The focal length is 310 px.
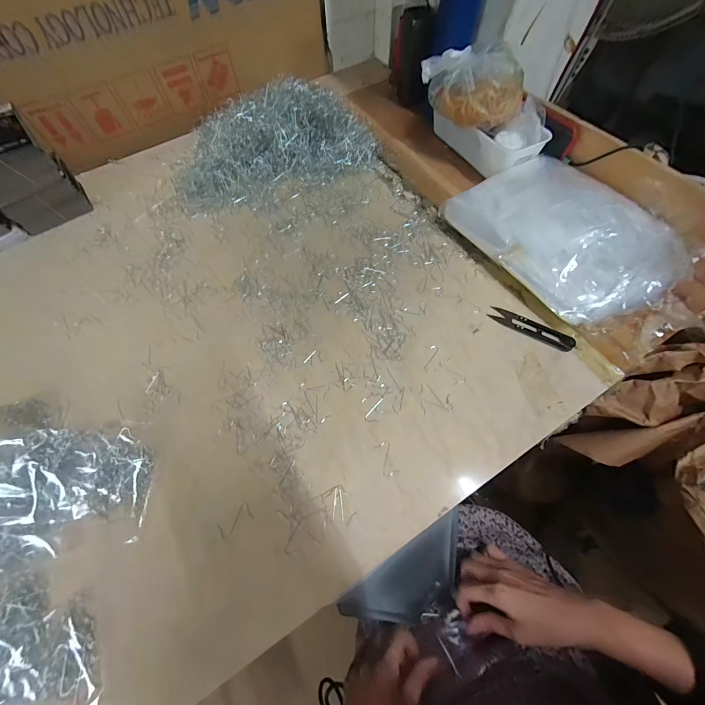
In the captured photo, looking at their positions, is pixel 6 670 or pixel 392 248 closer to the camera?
pixel 6 670

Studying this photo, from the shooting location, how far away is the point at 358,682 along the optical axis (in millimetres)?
327

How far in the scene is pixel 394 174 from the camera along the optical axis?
21.10 inches

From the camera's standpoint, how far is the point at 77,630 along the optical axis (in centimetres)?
26.9

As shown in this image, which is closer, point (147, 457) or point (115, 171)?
point (147, 457)

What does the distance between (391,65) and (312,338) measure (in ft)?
1.97

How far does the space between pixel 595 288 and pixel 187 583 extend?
52.7 centimetres

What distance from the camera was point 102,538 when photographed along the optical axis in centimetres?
30.3

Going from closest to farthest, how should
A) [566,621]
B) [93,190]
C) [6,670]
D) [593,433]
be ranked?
[6,670] < [566,621] < [593,433] < [93,190]

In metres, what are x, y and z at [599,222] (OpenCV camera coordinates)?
(0.306, -0.161, 0.389)

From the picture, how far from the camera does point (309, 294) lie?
0.43 metres

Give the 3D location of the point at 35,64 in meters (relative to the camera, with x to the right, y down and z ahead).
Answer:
(-0.461, -0.419, 0.456)

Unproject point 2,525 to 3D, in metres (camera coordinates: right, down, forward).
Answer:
(-0.329, 0.163, 0.295)

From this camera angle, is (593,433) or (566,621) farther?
(593,433)

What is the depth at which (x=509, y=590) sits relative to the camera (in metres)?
0.34

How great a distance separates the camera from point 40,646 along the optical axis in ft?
0.87

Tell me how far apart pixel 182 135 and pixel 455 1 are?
511 mm

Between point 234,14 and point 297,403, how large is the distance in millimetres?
677

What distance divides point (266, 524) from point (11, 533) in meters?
0.24

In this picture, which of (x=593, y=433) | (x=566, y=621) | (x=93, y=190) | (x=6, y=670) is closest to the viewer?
(x=6, y=670)

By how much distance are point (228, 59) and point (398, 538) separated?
808 millimetres

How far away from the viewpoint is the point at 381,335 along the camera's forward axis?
1.316ft

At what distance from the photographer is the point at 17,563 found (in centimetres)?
29.1
